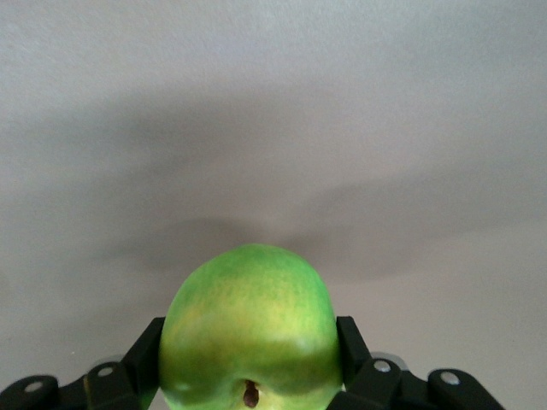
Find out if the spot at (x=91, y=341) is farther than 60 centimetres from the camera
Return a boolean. false
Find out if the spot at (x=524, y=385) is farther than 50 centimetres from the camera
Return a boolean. false
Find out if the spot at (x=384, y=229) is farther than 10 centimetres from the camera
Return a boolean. true
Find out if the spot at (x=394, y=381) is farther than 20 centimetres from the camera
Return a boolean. false
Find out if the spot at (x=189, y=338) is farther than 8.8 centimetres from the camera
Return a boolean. true
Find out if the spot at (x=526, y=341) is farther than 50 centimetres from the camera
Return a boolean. false
